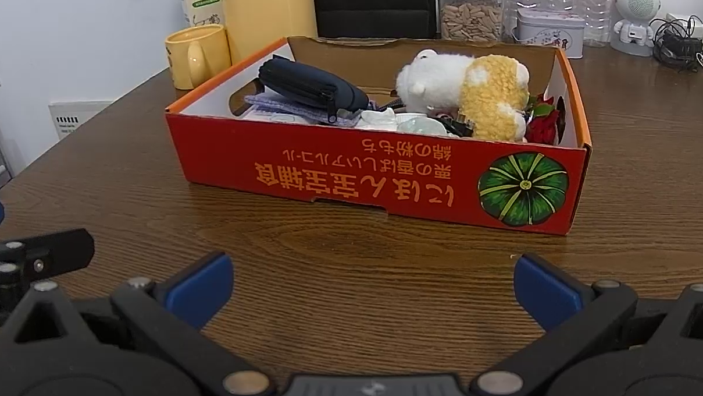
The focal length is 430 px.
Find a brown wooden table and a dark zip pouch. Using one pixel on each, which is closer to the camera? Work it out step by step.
Brown wooden table: at (695, 200), depth ≈ 29.8 cm
Dark zip pouch: at (311, 86), depth ≈ 34.2 cm
Compare the depths: 29.8 < 34.2
Answer: brown wooden table
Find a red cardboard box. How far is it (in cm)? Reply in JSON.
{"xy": [375, 176], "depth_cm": 30.2}
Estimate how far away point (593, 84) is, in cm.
53.1
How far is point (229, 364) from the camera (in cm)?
6.0
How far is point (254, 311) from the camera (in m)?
0.245
